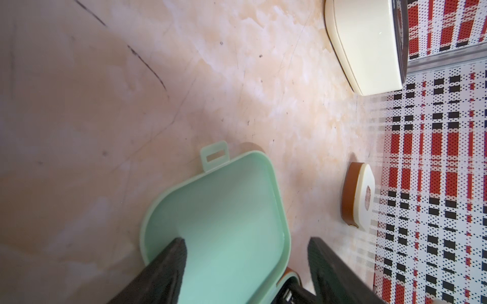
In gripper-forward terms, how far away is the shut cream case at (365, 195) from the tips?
Looks like 17.8 cm.
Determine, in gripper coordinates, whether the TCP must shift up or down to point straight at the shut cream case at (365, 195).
It's down in the gripper's frame.
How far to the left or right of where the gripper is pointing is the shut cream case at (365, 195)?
21.7 cm to the right, more or less.
